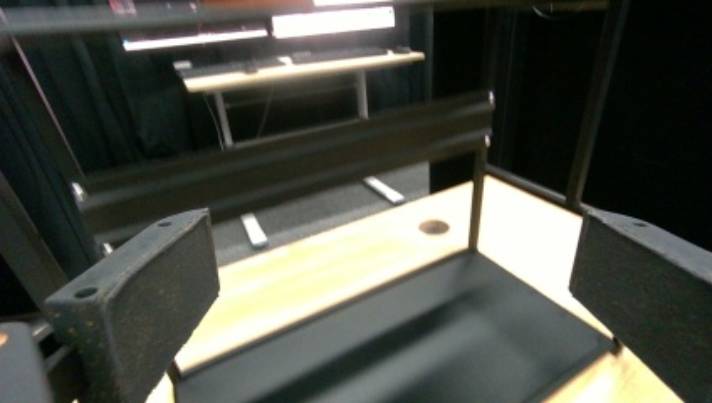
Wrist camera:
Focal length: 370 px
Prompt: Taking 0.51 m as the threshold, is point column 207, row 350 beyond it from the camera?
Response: No.

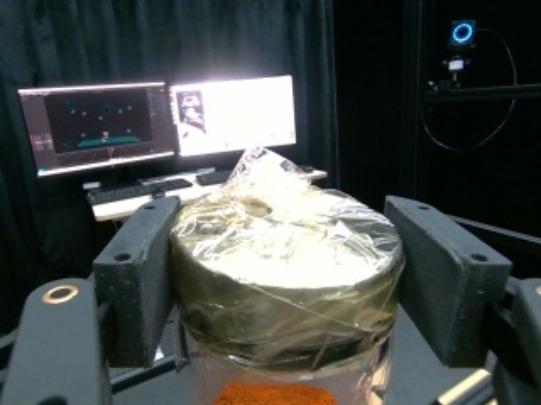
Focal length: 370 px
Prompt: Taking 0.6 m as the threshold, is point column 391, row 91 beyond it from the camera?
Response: Yes.

